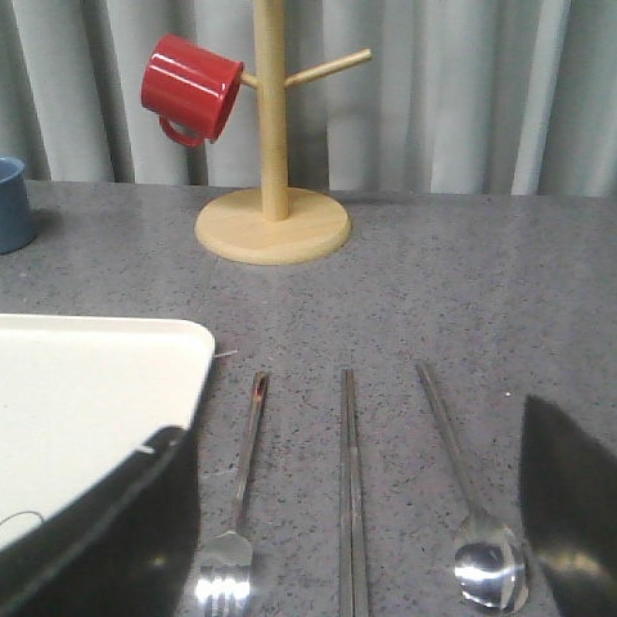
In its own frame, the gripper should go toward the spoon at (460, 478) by 6 cm to the right and 15 cm down.
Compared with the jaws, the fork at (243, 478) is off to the left.
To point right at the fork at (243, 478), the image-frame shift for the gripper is down.
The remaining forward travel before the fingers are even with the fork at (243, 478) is 20 cm.
